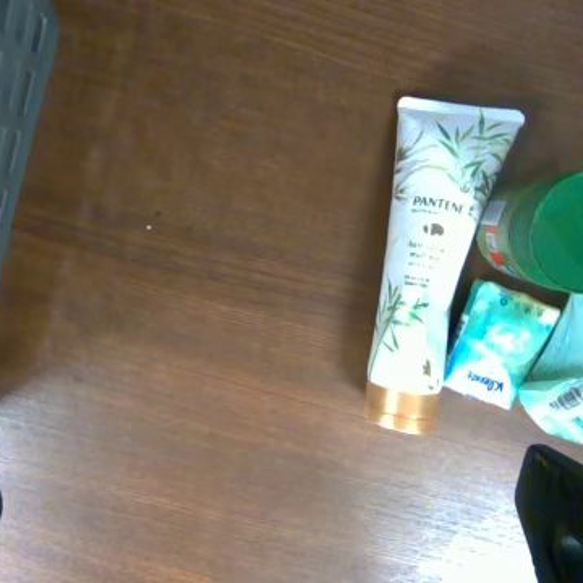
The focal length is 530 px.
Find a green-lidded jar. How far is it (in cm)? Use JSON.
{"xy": [569, 229], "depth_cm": 27.4}
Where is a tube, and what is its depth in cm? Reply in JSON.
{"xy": [457, 138], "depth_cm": 32.6}
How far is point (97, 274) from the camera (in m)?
0.376
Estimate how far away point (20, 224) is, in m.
0.373
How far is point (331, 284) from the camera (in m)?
0.370
